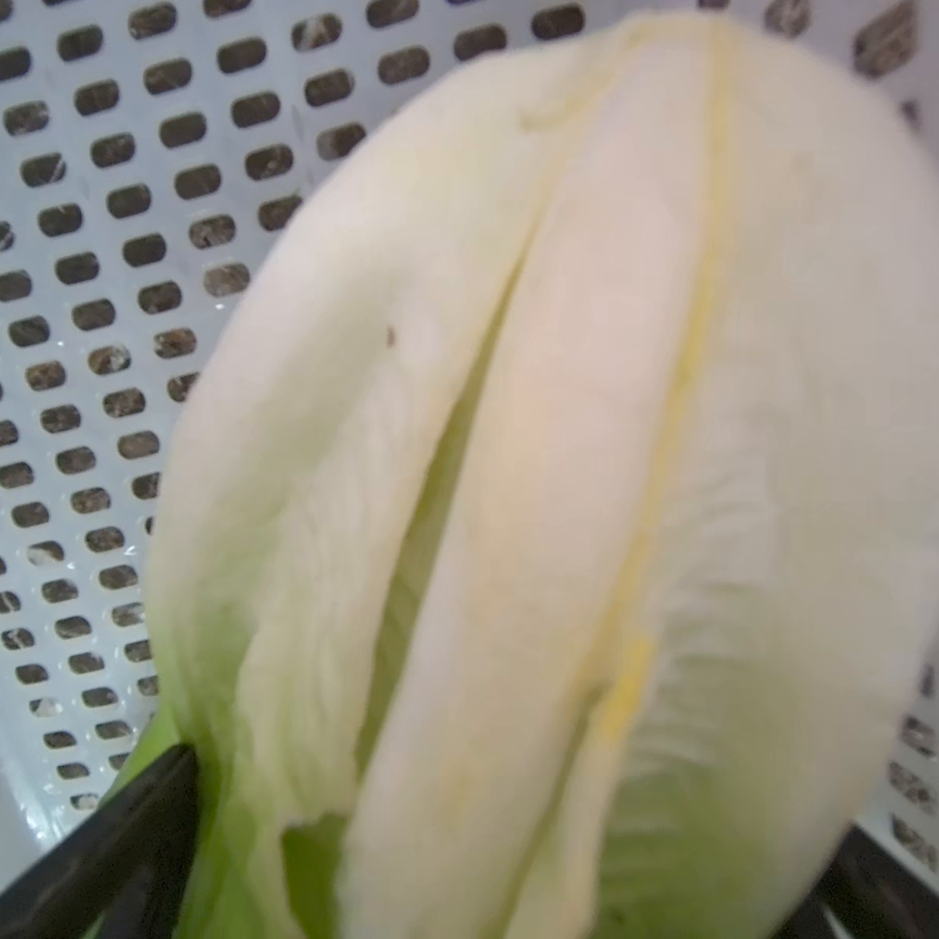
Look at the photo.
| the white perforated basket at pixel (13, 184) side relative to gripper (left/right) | Left. |
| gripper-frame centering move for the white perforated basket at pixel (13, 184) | Left: 3.7 in, then up: 3.5 in. |
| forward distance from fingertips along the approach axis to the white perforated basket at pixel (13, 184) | 2.6 in. |
